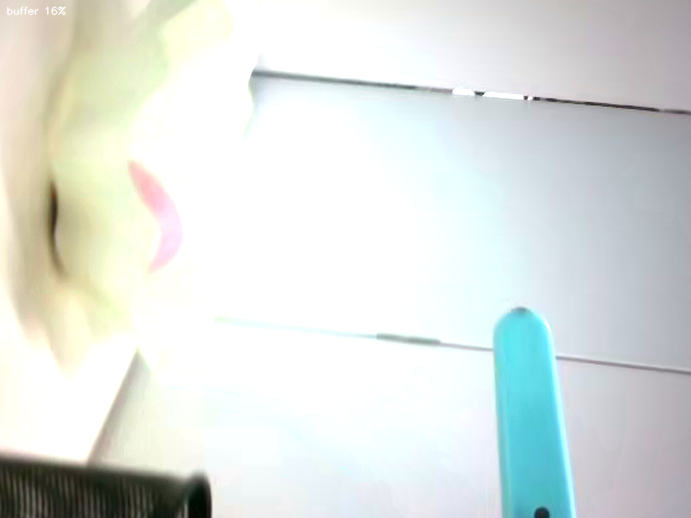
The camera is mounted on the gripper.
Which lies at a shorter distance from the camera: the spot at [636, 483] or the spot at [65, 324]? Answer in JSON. {"result": "spot at [65, 324]"}
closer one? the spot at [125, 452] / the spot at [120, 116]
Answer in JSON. {"result": "spot at [120, 116]"}
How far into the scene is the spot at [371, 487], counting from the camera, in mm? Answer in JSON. {"result_mm": 449}
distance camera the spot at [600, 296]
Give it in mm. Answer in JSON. {"result_mm": 587}
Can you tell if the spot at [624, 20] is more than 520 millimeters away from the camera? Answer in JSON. {"result": true}
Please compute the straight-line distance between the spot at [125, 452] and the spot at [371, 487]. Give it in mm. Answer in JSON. {"result_mm": 153}
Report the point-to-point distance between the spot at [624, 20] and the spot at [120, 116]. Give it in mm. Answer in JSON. {"result_mm": 638}
